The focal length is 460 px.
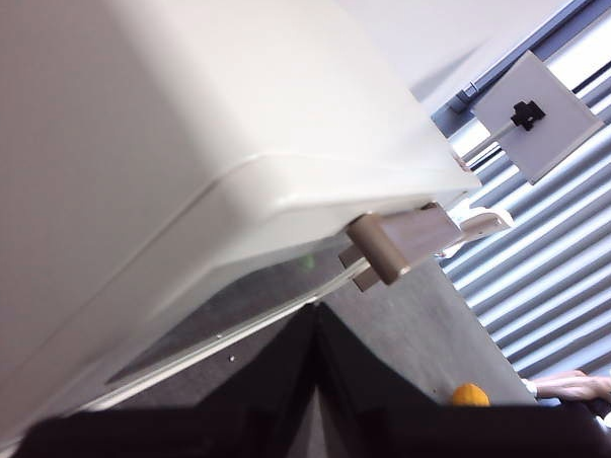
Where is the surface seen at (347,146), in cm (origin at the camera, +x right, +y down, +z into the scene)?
(1.4, -2.8, 15.8)

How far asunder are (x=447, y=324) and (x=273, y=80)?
2.265ft

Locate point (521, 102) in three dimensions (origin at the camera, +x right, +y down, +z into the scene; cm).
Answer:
(58.3, -34.2, 123.6)

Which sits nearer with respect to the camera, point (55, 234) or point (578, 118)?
point (55, 234)

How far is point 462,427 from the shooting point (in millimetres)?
54

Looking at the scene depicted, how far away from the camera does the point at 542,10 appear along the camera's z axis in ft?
4.188

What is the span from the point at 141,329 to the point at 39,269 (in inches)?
1.33

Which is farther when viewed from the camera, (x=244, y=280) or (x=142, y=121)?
(x=244, y=280)

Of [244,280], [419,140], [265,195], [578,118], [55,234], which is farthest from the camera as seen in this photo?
[578,118]

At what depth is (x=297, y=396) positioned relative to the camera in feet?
0.305

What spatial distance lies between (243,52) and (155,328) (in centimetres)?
8.6

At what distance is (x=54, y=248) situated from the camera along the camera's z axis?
0.127m

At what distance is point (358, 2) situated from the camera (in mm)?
750

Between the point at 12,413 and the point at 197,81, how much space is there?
122 millimetres

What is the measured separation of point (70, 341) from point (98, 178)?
0.157 feet

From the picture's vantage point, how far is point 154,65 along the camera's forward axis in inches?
4.18

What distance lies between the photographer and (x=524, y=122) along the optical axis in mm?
1229

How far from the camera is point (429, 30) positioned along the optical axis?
99.1cm

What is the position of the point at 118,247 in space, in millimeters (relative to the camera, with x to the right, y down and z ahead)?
(-47, 5, 116)

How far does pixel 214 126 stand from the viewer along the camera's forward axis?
0.103 m

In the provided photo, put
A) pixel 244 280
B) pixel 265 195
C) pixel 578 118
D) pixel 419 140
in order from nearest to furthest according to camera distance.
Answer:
pixel 265 195 < pixel 244 280 < pixel 419 140 < pixel 578 118

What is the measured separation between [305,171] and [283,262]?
0.054 m

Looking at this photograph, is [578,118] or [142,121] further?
[578,118]
